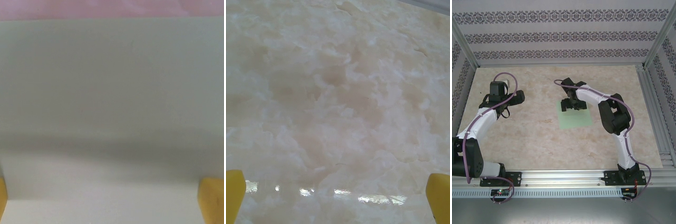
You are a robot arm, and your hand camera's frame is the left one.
In the camera picture, the jaws need to travel toward the sheet located at (x=101, y=86) by going up.
Moving straight along its axis, the tool tip reaches the level of the sheet located at (x=101, y=86) after 0.8 centimeters.
